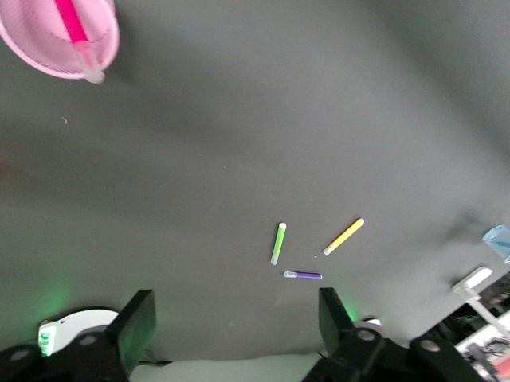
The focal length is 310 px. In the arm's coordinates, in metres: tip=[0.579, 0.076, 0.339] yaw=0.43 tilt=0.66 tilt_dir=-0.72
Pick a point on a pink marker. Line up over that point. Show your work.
Pink marker: at (94, 75)
Where the gripper would land: (170, 88)
Gap right in the picture ≈ -0.071 m
Gap up in the picture ≈ 0.058 m
Picture right, in the arm's axes = (cos(yaw), sin(yaw)) = (cos(0.43), sin(0.43)) = (0.909, 0.417)
Picture up, in the arm's axes = (-sin(yaw), cos(yaw)) = (-0.417, 0.909)
Move = gap right × picture right + gap up × picture up = -0.071 × (0.909, 0.417) + 0.058 × (-0.417, 0.909) = (-0.089, 0.023) m
Goal = tip + move = (0.579, 0.076) + (-0.089, 0.023) = (0.490, 0.099) m
Distance to move = √((-0.089)² + 0.023²) = 0.092 m
Lined up before the move (within 0.02 m)? 0.092 ≥ 0.02, so no
